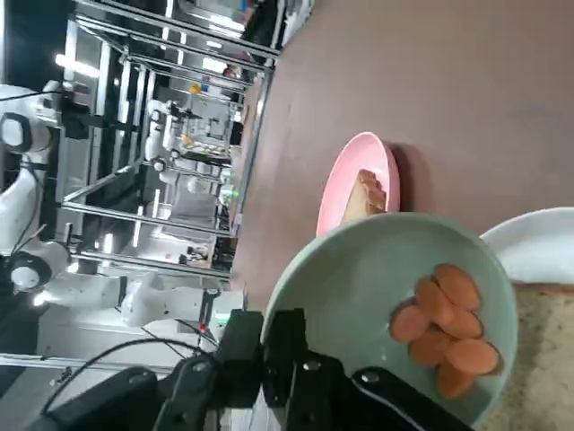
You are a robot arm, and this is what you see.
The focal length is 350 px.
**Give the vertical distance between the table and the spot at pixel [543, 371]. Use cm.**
Measured up from the table, the spot at pixel [543, 371] is at 2.3 centimetres.

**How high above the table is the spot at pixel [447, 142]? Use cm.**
Measured up from the table, the spot at pixel [447, 142] is at 0.0 centimetres.

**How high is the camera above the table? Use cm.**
The camera is 18.5 centimetres above the table.

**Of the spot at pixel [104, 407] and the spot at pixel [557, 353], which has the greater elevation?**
The one that's higher is the spot at pixel [104, 407].

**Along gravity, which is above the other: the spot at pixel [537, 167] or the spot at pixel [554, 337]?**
The one that's higher is the spot at pixel [554, 337].

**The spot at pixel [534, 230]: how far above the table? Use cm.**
Measured up from the table, the spot at pixel [534, 230] is at 1.7 centimetres.

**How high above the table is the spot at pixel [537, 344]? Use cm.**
Measured up from the table, the spot at pixel [537, 344] is at 2.4 centimetres.

